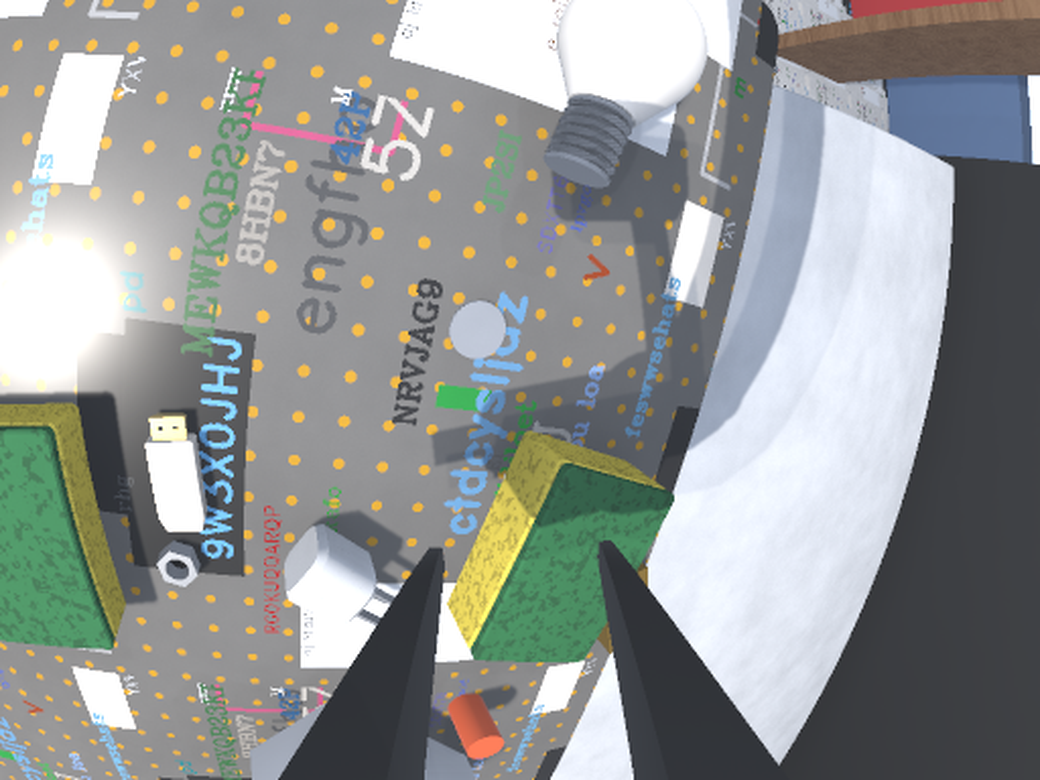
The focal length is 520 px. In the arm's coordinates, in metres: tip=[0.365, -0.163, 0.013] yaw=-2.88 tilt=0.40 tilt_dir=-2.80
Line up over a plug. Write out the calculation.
Plug: pixel (175, 474)
Spot straight below the gripper: (441, 442)
Error right in the image ≈ -0.107 m
Error up in the image ≈ 0.012 m, ignoring height (the point only appears below the landing spot because of the viewpoint)
Image right, in the arm's axes = (cos(yaw), sin(yaw)) = (cos(-2.88), sin(-2.88)) = (-0.966, -0.259)
Image up, in the arm's axes = (-sin(yaw), cos(yaw)) = (0.259, -0.966)
Move = error right * image right + error up * image up = -0.107 * (-0.966, -0.259) + 0.012 * (0.259, -0.966) = (0.106, 0.016) m
New position = tip + move = (0.365, -0.163) + (0.106, 0.016) = (0.471, -0.147) m
Distance to move = sqrt(0.106^2 + 0.016^2) = 0.107 m
Lined up before the move (within 0.02 m)? 0.107 >= 0.02, so no
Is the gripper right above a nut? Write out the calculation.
Nut: pixel (173, 569)
Spot straight below the gripper: (441, 442)
Error right in the image ≈ -0.126 m
Error up in the image ≈ -0.034 m
Image right, in the arm's axes = (cos(yaw), sin(yaw)) = (cos(-2.88), sin(-2.88)) = (-0.966, -0.259)
Image up, in the arm's axes = (-sin(yaw), cos(yaw)) = (0.259, -0.966)
Move = error right * image right + error up * image up = -0.126 * (-0.966, -0.259) + (-0.034) * (0.259, -0.966) = (0.113, 0.065) m
New position = tip + move = (0.365, -0.163) + (0.113, 0.065) = (0.478, -0.098) m
Distance to move = sqrt(0.113^2 + 0.065^2) = 0.130 m
Lined up (within 0.02 m)? 0.130 >= 0.02, so no
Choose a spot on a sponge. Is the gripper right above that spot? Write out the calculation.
Sponge: pixel (551, 551)
Spot straight below the gripper: (441, 442)
Error right in the image ≈ 0.029 m
Error up in the image ≈ -0.037 m
Image right, in the arm's axes = (cos(yaw), sin(yaw)) = (cos(-2.88), sin(-2.88)) = (-0.966, -0.259)
Image up, in the arm's axes = (-sin(yaw), cos(yaw)) = (0.259, -0.966)
Move = error right * image right + error up * image up = 0.029 * (-0.966, -0.259) + (-0.037) * (0.259, -0.966) = (-0.038, 0.028) m
New position = tip + move = (0.365, -0.163) + (-0.038, 0.028) = (0.327, -0.135) m
Distance to move = sqrt((-0.038)^2 + 0.028^2) = 0.047 m
Lined up (within 0.02 m)? 0.047 >= 0.02, so no
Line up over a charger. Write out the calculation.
Charger: pixel (332, 577)
Spot straight below the gripper: (441, 442)
Error right in the image ≈ -0.056 m
Error up in the image ≈ -0.031 m
Image right, in the arm's axes = (cos(yaw), sin(yaw)) = (cos(-2.88), sin(-2.88)) = (-0.966, -0.259)
Image up, in the arm's axes = (-sin(yaw), cos(yaw)) = (0.259, -0.966)
Move = error right * image right + error up * image up = -0.056 * (-0.966, -0.259) + (-0.031) * (0.259, -0.966) = (0.046, 0.044) m
New position = tip + move = (0.365, -0.163) + (0.046, 0.044) = (0.411, -0.119) m
Distance to move = sqrt(0.046^2 + 0.044^2) = 0.064 m
Lined up before the move (within 0.02 m)? 0.064 >= 0.02, so no
